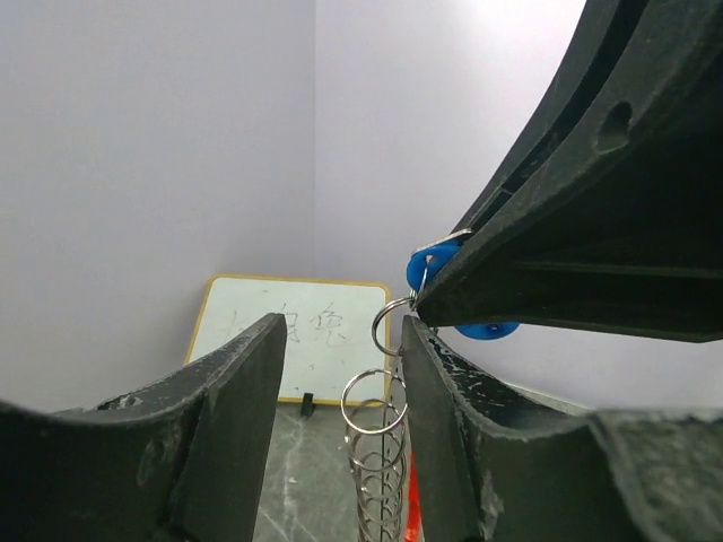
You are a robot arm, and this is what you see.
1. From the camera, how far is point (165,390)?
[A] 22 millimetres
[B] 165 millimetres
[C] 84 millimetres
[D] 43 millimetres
C
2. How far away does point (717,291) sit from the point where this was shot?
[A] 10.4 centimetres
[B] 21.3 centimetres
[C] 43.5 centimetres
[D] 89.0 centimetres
A
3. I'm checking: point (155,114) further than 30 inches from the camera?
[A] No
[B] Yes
A
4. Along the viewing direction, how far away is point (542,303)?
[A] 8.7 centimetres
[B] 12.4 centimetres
B
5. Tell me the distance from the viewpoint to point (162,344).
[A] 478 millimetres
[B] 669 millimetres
B
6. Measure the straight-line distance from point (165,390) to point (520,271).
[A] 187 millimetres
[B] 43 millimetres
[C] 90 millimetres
C
